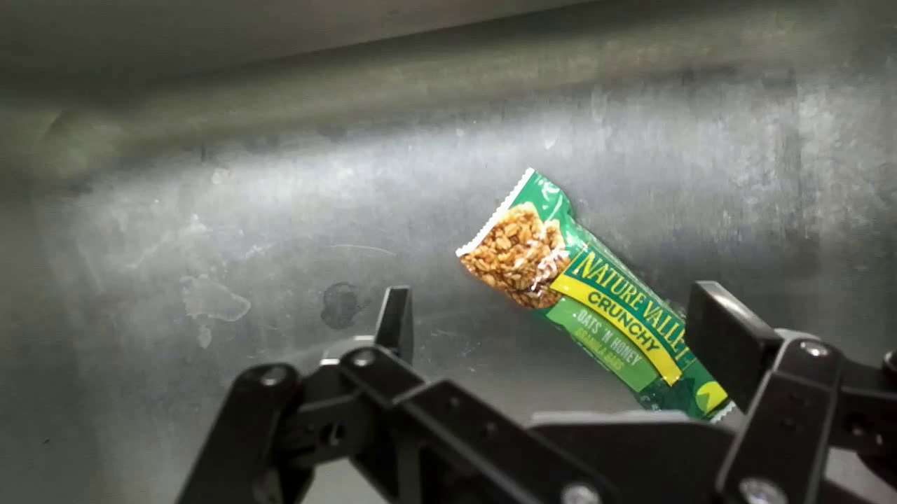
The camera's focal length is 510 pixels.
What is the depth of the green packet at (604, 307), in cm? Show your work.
Actual span ≈ 12.8 cm
Edge pixels: (495, 213), (725, 412)
Span in pixels = √((725 − 495)² + (412 − 213)²) = 304 px
Depth = focal length × actual span ÷ span in pixels = 510 × 12.8 ÷ 304 = 21.5 cm
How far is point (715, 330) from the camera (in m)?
0.143
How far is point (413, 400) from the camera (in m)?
0.092
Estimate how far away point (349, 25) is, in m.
0.192
